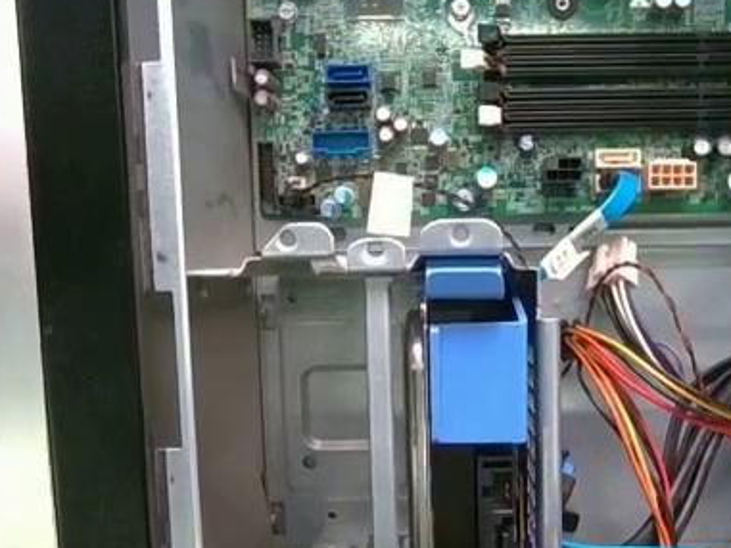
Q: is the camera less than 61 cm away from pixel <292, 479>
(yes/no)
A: yes
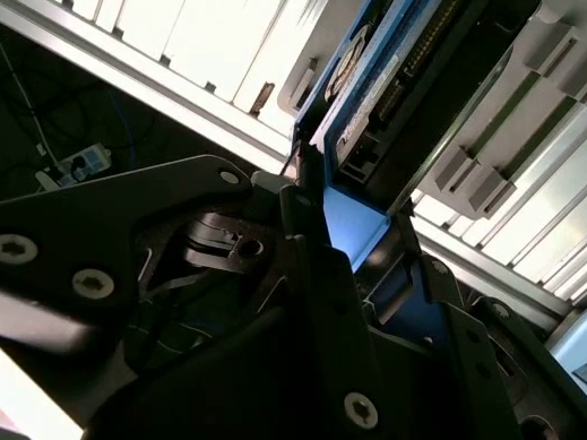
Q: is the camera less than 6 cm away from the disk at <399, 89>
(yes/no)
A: no
